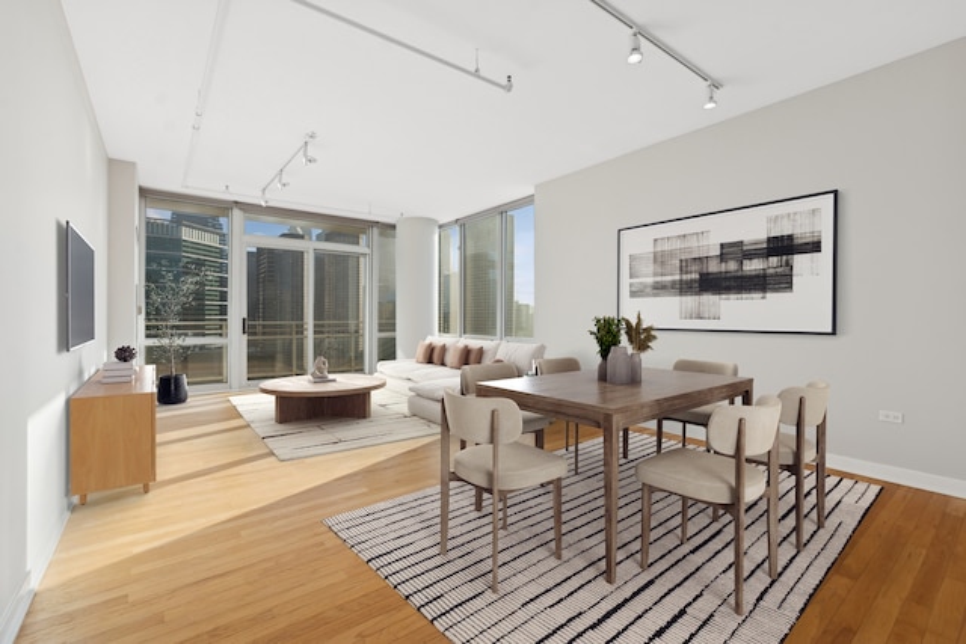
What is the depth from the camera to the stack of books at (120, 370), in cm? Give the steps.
Edges: (101, 371), (136, 371)
Real span across the line of sight ≈ 25.9 cm
Span in the image = 136 − 101 = 35 px
Focal length ≈ 470 px
Distance from the camera = focal length × real span / span in the image = 470 × 25.9 / 35 = 347.8 cm
